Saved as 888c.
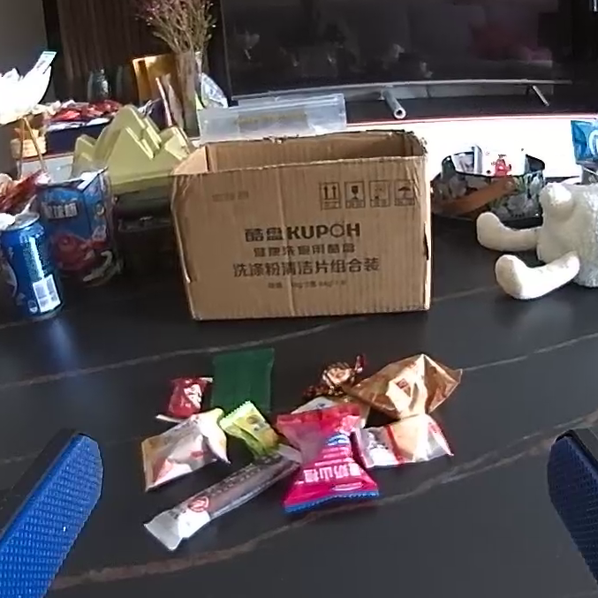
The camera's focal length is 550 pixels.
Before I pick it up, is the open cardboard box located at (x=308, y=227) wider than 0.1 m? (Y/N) Y.
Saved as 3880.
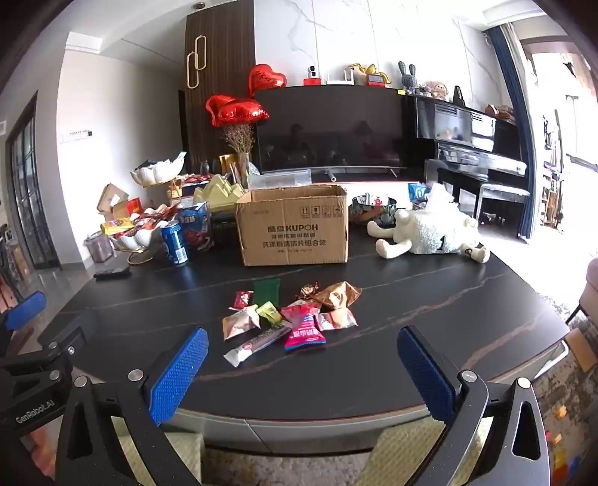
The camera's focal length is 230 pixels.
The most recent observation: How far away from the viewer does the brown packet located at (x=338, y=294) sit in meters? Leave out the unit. 0.367
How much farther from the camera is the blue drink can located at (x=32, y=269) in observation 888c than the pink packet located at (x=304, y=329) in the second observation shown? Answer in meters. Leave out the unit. 0.225
